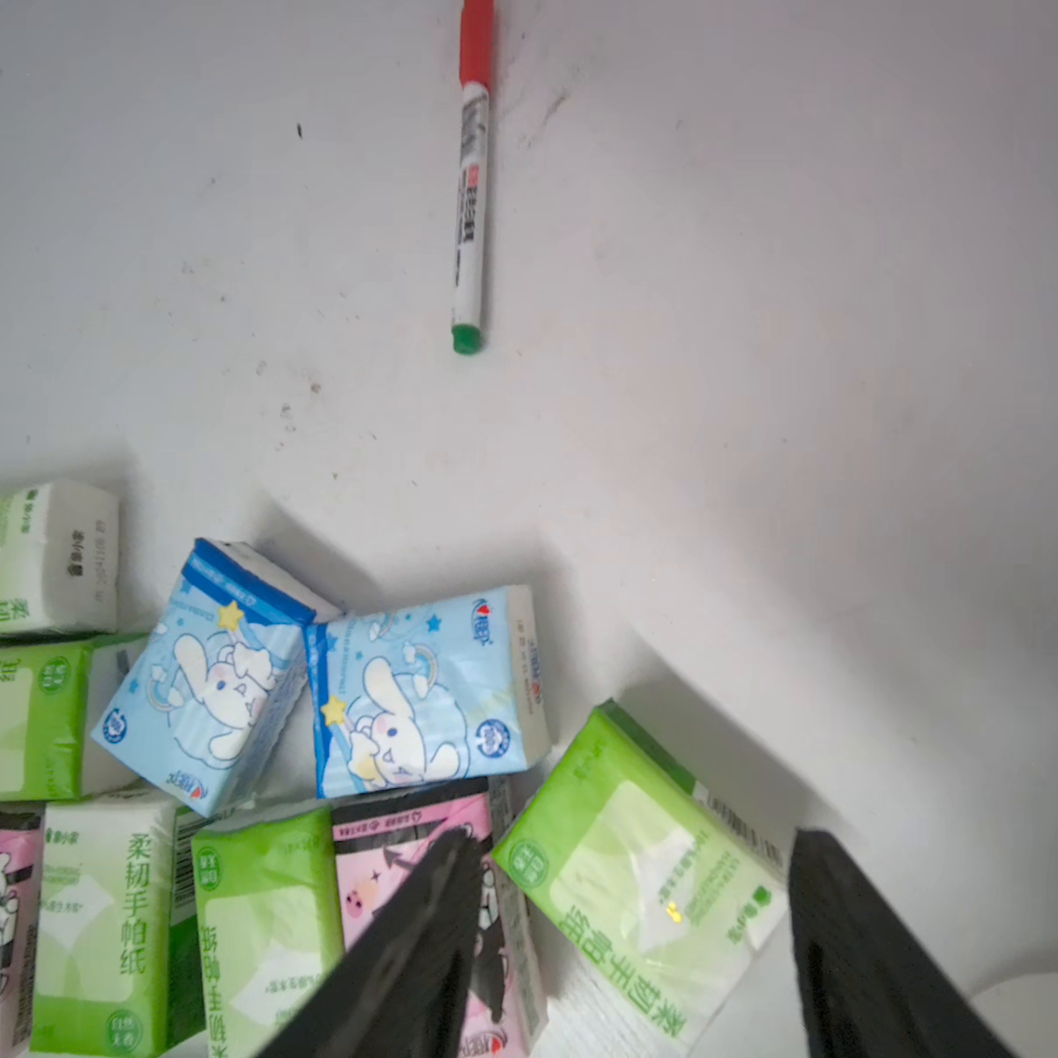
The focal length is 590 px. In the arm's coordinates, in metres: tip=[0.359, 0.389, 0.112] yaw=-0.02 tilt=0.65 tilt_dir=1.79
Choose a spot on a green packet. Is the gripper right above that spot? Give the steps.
Green packet: at (633, 857)
Going straight down, the gripper lands at: (670, 761)
Error right in the picture ≈ -0.010 m
Error up in the picture ≈ -0.023 m
Picture right, in the arm's axes = (cos(yaw), sin(yaw)) = (cos(-0.02), sin(-0.02)) = (1.000, -0.020)
Picture up, in the arm's axes = (-sin(yaw), cos(yaw)) = (0.020, 1.000)
Move = error right * picture right + error up * picture up = -0.010 * (1.000, -0.020) + (-0.023) * (0.020, 1.000) = (-0.010, -0.023) m
Target = tip + move = (0.359, 0.389) + (-0.010, -0.023) = (0.349, 0.366) m
Distance to move = sqrt((-0.010)^2 + (-0.023)^2) = 0.025 m
Lined up (within 0.02 m)? 0.025 >= 0.02, so no
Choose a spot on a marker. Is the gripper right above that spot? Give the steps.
Marker: at (480, 71)
Going straight down, the gripper lands at: (670, 761)
Error right in the picture ≈ -0.074 m
Error up in the picture ≈ 0.236 m
Picture right, in the arm's axes = (cos(yaw), sin(yaw)) = (cos(-0.02), sin(-0.02)) = (1.000, -0.020)
Picture up, in the arm's axes = (-sin(yaw), cos(yaw)) = (0.020, 1.000)
Move = error right * picture right + error up * picture up = -0.074 * (1.000, -0.020) + 0.236 * (0.020, 1.000) = (-0.069, 0.237) m
Target = tip + move = (0.359, 0.389) + (-0.069, 0.237) = (0.290, 0.626) m
Distance to move = sqrt((-0.069)^2 + 0.237^2) = 0.247 m
Lined up (within 0.02 m)? 0.247 >= 0.02, so no
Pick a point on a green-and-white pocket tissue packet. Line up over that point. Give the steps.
Green-and-white pocket tissue packet: at (11, 707)
Going straight down, the gripper lands at: (670, 761)
Error right in the picture ≈ -0.240 m
Error up in the picture ≈ 0.007 m
Picture right, in the arm's axes = (cos(yaw), sin(yaw)) = (cos(-0.02), sin(-0.02)) = (1.000, -0.020)
Picture up, in the arm's axes = (-sin(yaw), cos(yaw)) = (0.020, 1.000)
Move = error right * picture right + error up * picture up = -0.240 * (1.000, -0.020) + 0.007 * (0.020, 1.000) = (-0.240, 0.012) m
Target = tip + move = (0.359, 0.389) + (-0.240, 0.012) = (0.119, 0.401) m
Distance to move = sqrt((-0.240)^2 + 0.012^2) = 0.240 m
Lined up already (within 0.02 m)? 0.240 >= 0.02, so no
